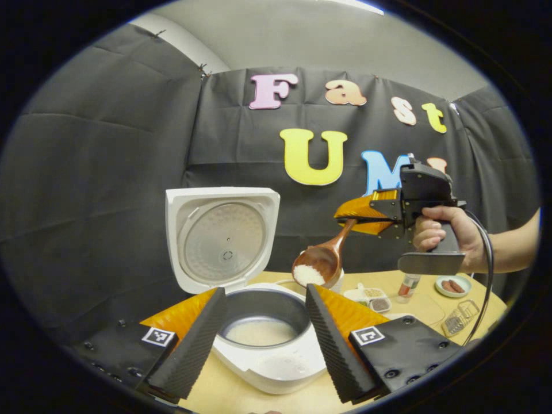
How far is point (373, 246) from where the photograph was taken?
0.87 metres

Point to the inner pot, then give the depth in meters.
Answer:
[261,331], 0.385 meters

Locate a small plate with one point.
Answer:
[453, 284]

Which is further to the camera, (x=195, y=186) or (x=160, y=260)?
(x=195, y=186)

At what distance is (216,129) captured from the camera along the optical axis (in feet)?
2.94

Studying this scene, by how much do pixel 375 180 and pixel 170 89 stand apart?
123.4cm

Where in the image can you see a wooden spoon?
(324, 261)

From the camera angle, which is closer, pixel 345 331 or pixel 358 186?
pixel 345 331

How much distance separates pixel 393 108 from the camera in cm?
80.6

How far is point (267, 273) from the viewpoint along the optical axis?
0.83 m

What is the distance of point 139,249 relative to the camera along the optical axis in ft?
1.99

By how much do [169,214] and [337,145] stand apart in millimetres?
871

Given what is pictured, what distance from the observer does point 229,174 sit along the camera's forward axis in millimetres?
901

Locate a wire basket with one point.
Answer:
(459,316)

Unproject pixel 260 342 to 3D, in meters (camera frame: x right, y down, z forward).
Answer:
(-0.031, 0.384, 0.338)

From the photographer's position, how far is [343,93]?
84.9cm

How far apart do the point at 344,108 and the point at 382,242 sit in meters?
0.87

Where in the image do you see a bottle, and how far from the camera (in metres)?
[407, 286], 0.475 metres

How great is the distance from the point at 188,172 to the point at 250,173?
1.138 ft

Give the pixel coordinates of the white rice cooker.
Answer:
[274, 364]

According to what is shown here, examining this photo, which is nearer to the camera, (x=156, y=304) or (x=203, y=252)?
(x=203, y=252)

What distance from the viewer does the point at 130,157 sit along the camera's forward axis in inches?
21.94

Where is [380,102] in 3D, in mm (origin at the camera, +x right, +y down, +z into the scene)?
(656, -728, 818)
